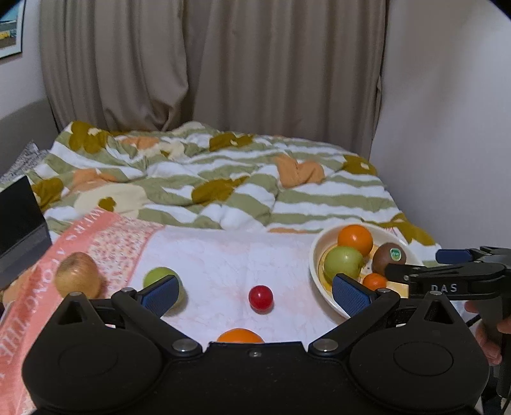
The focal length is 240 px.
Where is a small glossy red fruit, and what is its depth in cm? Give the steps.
Location: (260, 298)
Edge pixels: (248, 301), (273, 298)
Apparent size = sqrt((273 - 248)**2 + (301 - 298)**2) = 25 px
Real size ~ 3.2 cm
Depth = focal length * real size / apparent size = 240 * 3.2 / 25 = 30.7 cm
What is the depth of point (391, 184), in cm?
108.8
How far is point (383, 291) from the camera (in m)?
0.097
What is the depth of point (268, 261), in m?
0.358
